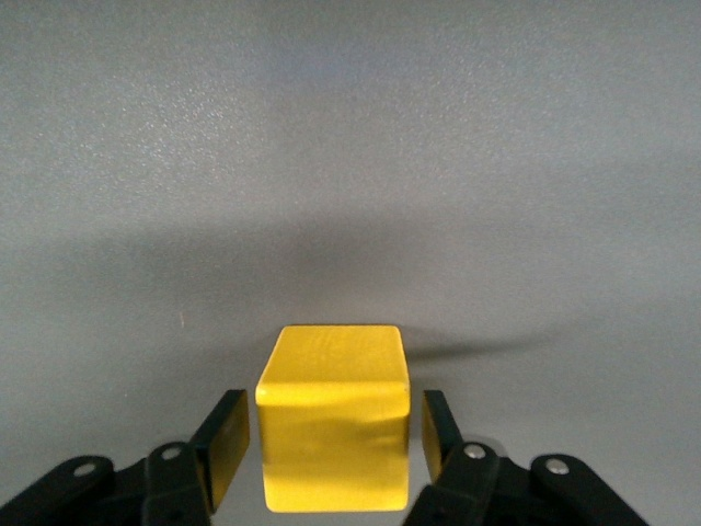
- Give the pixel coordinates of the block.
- [332, 406]
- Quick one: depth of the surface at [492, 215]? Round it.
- About 7 inches.
